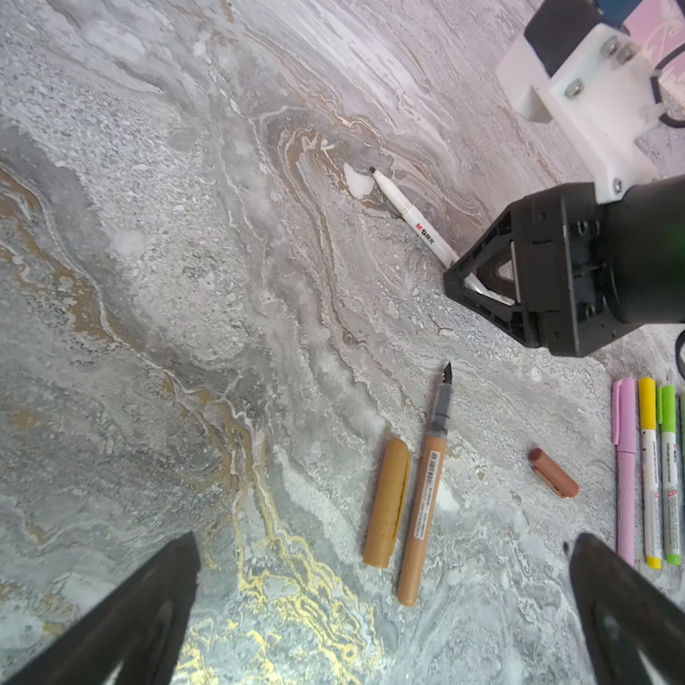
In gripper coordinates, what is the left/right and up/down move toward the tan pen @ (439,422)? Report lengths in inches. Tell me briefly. Move the gripper 1.3 in right and 2.1 in down.
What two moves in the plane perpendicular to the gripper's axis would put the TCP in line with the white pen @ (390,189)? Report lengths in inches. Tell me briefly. Move 0.3 in right and 2.2 in up.
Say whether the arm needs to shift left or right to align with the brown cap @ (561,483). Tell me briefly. The brown cap @ (561,483) lies to the gripper's right.
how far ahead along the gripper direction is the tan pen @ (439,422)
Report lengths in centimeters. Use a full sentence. The gripper's remaining advance to be level with the tan pen @ (439,422) is 11.7 cm.
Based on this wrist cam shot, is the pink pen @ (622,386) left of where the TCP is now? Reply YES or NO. NO
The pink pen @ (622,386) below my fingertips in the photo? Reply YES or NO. NO.
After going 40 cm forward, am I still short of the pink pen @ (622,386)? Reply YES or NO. NO
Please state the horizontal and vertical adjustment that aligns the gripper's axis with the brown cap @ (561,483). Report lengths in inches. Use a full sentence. It's 4.8 in right and 4.5 in down in the gripper's frame.
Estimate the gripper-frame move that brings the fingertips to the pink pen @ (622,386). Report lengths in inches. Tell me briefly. You'd move 8.0 in right, 3.7 in down and 8.1 in forward.
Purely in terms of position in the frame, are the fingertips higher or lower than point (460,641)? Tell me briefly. The fingertips are higher in the frame.
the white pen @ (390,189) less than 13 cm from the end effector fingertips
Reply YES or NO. NO
